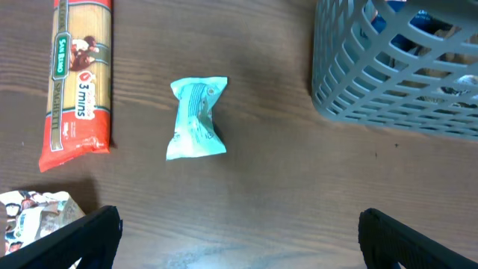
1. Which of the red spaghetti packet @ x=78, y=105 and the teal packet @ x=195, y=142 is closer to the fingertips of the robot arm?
The teal packet.
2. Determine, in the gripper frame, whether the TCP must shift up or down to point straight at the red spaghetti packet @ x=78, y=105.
Down.
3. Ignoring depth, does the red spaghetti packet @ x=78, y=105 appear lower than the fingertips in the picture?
No.
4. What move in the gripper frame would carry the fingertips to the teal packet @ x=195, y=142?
Left by 5.9 cm, down by 7.7 cm, forward by 21.2 cm.
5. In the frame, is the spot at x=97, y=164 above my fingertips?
Yes.
